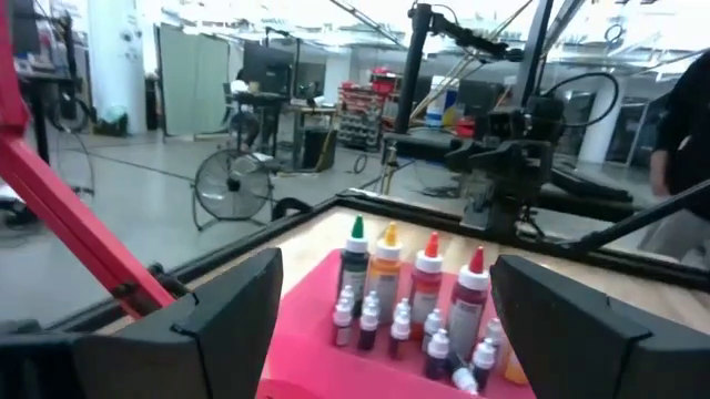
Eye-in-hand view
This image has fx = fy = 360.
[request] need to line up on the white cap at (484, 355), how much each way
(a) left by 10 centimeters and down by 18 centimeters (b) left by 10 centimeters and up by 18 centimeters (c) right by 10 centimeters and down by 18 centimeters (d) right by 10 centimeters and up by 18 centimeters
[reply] c
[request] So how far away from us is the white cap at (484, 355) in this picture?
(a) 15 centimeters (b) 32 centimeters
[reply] b
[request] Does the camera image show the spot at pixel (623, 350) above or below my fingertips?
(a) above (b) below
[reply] b
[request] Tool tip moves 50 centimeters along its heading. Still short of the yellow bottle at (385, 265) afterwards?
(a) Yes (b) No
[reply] b
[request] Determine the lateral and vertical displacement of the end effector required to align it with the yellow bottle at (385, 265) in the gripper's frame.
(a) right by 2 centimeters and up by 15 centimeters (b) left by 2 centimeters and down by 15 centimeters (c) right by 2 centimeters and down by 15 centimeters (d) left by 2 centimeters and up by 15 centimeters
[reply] c
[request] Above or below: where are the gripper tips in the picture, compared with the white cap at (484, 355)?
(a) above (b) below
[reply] a
